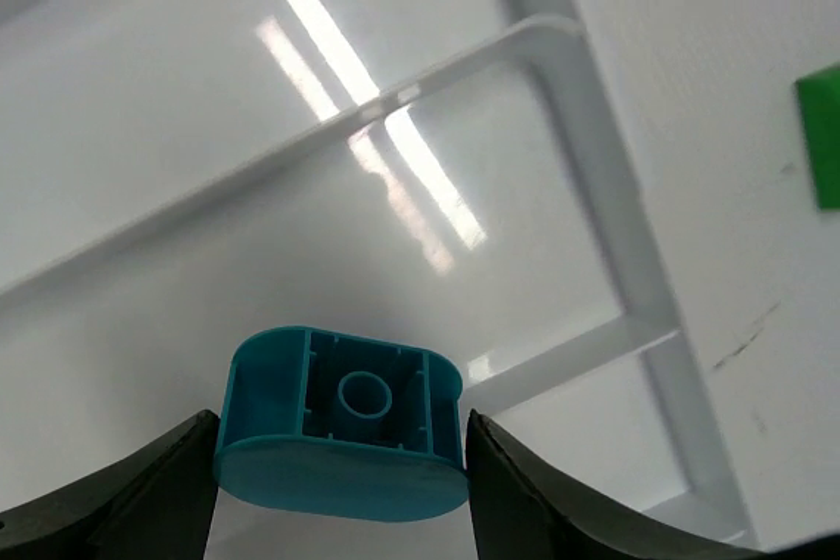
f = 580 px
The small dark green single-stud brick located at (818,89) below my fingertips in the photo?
No
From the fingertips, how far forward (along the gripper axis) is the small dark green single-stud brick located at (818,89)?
About 11.4 cm
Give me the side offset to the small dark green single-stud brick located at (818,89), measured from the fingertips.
Right: 15.8 cm
